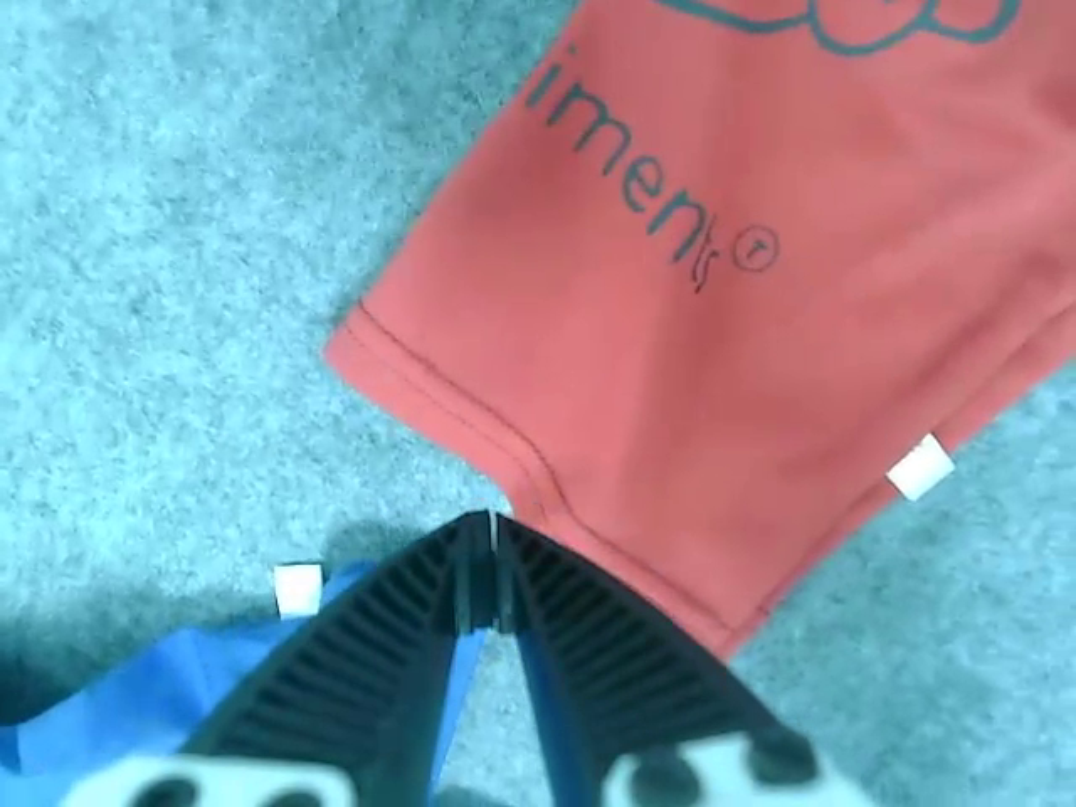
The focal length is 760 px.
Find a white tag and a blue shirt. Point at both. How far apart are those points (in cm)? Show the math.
White tag: pixel (298, 585), depth ≈ 21.4 cm
Blue shirt: pixel (118, 740), depth ≈ 20.5 cm
Gap across the image ≈ 6.0 cm
Depth gap = 21.4 - 20.5 = 0.9 cm
Total distance = √(gap across the image² + depth gap²) = √(6.0² + 0.9²) = 6.1 cm
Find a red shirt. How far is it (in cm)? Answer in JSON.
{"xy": [757, 337], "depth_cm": 18.6}
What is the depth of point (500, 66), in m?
0.17
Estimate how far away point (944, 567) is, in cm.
20.3
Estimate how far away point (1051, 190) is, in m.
0.17
